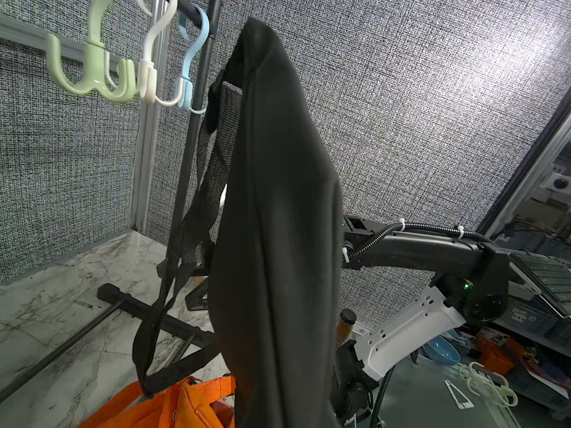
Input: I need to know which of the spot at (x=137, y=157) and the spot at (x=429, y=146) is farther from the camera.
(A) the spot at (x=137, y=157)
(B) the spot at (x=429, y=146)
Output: (A)
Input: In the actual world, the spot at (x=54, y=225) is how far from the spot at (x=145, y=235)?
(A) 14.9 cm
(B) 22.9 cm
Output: (B)
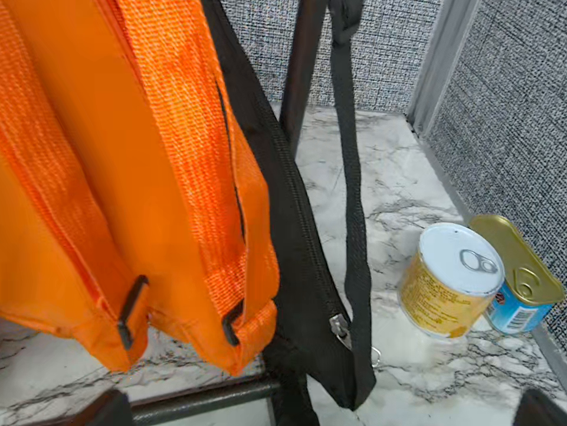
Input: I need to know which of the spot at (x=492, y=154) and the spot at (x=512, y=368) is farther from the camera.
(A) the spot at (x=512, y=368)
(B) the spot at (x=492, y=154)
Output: (B)
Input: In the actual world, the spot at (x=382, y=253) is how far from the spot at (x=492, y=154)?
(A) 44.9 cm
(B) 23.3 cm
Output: (B)
